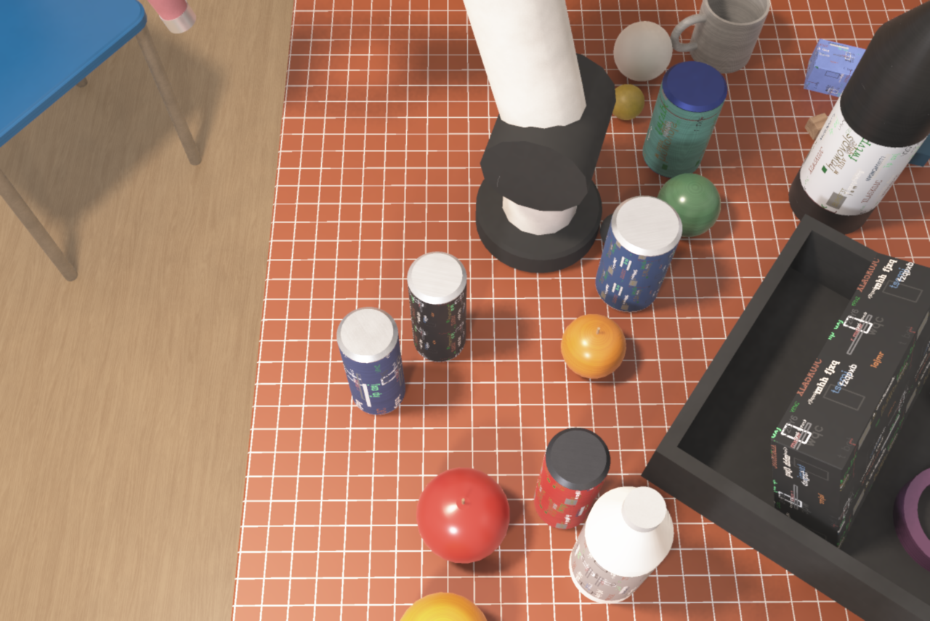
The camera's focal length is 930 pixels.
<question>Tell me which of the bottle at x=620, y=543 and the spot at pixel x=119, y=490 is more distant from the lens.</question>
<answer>The spot at pixel x=119, y=490.</answer>
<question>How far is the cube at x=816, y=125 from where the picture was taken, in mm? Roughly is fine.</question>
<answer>1047 mm.</answer>
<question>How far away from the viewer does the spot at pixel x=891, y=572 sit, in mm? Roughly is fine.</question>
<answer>839 mm.</answer>
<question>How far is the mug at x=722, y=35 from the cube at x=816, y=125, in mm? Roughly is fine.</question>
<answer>146 mm.</answer>
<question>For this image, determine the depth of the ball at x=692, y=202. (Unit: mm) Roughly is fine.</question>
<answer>947 mm.</answer>
